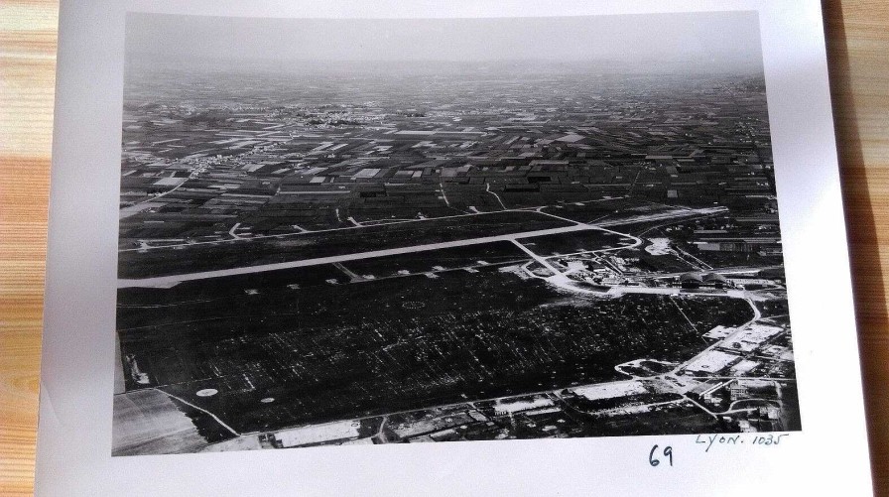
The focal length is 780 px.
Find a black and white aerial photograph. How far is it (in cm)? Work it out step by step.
Pixel: (445, 230)
Endpoints: (118, 240), (778, 225)
Span in the image = sqrt((778 - 118)**2 + (240 - 225)**2) = 660 px
True span ~ 22.5 cm
Distance from the camera = focal length * true span / span in the image = 780 * 22.5 / 660 = 26.6 cm
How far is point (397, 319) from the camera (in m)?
0.26
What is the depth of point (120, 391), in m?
0.25
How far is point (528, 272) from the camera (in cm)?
26.4
